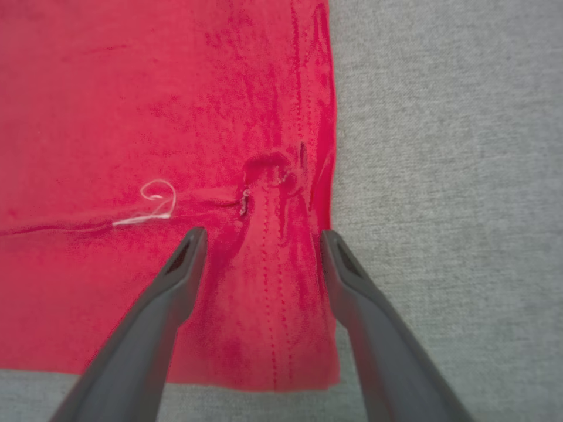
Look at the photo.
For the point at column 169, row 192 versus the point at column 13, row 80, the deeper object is the point at column 13, row 80.
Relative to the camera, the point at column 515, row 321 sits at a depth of 10.2 cm.
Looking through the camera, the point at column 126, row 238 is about 12.2 cm away.
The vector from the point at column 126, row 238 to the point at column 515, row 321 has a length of 15.2 cm.
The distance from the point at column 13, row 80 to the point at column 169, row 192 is 14.7 cm.
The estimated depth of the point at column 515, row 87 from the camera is 11.9 cm.
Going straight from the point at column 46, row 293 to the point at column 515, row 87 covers 22.3 cm.
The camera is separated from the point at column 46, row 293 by 12.3 cm.
